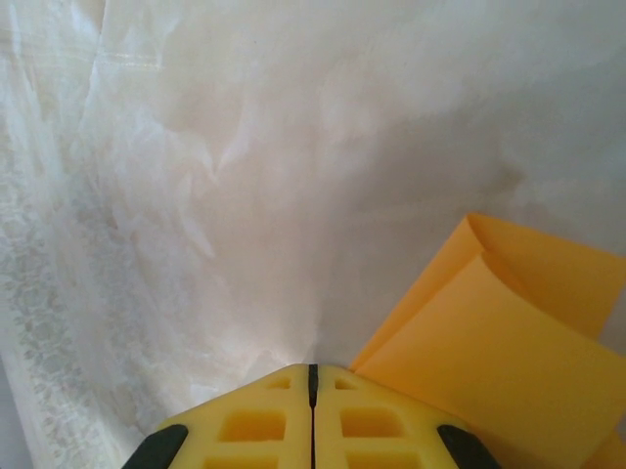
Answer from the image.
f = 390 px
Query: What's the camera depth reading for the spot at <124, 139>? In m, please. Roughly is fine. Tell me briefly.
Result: The camera is 0.14m from the spot at <124, 139>.
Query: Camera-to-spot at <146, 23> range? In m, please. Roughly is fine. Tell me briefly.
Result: Its depth is about 0.11m.
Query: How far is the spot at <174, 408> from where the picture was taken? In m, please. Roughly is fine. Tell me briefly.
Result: About 0.16m.
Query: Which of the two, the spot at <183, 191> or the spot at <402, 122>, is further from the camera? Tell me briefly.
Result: My answer is the spot at <183, 191>.
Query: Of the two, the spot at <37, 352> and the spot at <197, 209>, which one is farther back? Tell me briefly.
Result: the spot at <37, 352>
